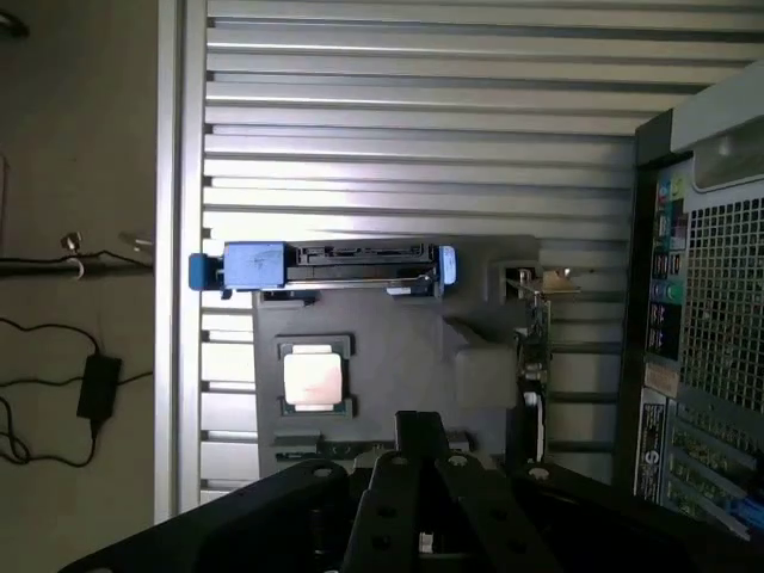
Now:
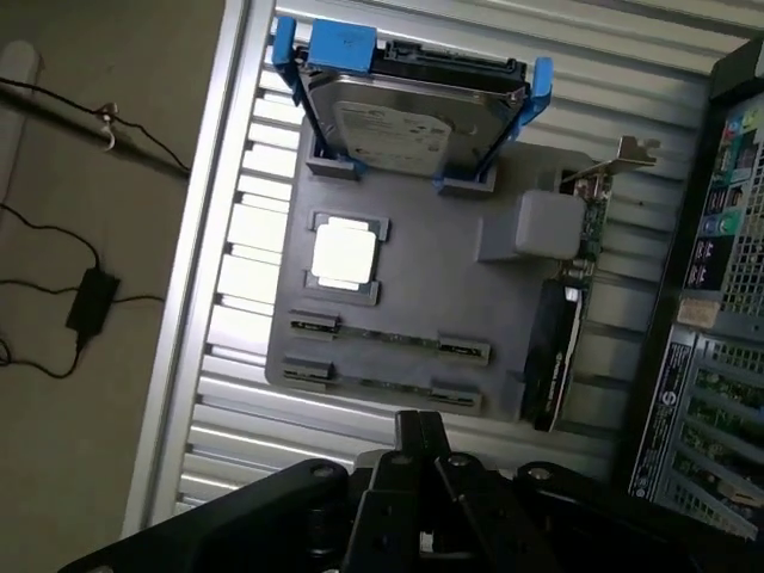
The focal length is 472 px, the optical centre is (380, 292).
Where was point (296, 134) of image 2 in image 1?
hidden
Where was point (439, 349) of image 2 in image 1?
hidden
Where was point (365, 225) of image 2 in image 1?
[328, 347]
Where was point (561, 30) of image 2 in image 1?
[483, 118]
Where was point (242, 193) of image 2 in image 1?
[208, 330]
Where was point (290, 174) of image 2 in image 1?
[249, 306]
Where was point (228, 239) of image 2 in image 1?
[202, 377]
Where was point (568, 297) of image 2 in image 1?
[529, 402]
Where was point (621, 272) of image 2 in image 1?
[584, 339]
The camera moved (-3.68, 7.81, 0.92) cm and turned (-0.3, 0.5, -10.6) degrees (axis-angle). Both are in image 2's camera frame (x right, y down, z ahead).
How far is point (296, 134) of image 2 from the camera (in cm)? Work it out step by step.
Match in image 1: hidden, so can't triangulate
Estimated depth ≈ 35.5 cm
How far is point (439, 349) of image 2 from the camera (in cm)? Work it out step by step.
Match in image 1: hidden, so can't triangulate
Estimated depth ≈ 33.5 cm
